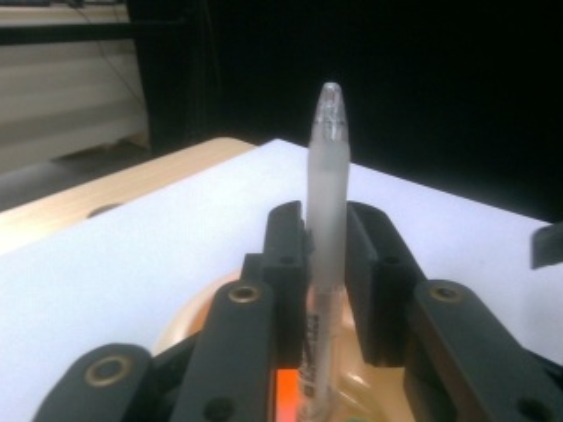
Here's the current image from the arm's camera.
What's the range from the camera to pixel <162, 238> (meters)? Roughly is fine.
Pixel <162, 238> lies at roughly 0.32 m from the camera.
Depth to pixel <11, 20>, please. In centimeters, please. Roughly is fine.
Looking through the camera, pixel <11, 20> is about 116 cm away.
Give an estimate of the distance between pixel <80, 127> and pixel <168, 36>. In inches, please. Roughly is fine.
The real-world distance between pixel <80, 127> and pixel <168, 36> is approximately 21 in.
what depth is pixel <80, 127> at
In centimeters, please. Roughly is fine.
The distance between the lens and pixel <80, 127> is 145 cm.
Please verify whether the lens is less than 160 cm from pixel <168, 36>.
yes
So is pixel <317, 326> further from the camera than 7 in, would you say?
no
